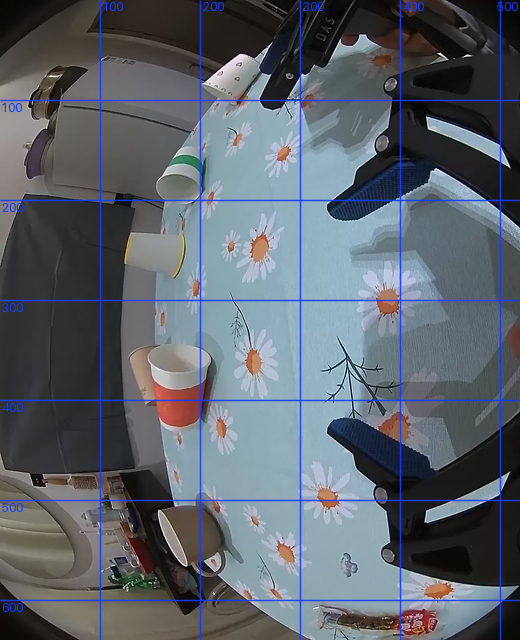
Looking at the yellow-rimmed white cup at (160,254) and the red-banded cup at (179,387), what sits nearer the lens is the red-banded cup.
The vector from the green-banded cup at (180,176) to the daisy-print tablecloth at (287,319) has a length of 31 cm.
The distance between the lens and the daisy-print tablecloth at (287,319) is 19 cm.
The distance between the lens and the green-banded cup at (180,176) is 33 cm.
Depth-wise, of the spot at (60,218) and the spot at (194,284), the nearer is the spot at (194,284).
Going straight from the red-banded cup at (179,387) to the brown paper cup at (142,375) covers 15 cm.
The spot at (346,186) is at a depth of 15 cm.
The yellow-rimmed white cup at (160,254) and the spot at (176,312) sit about 10 cm from each other.
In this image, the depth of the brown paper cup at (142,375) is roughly 35 cm.
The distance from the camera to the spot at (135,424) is 83 cm.
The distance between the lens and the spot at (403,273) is 12 cm.
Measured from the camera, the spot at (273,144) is 22 cm away.
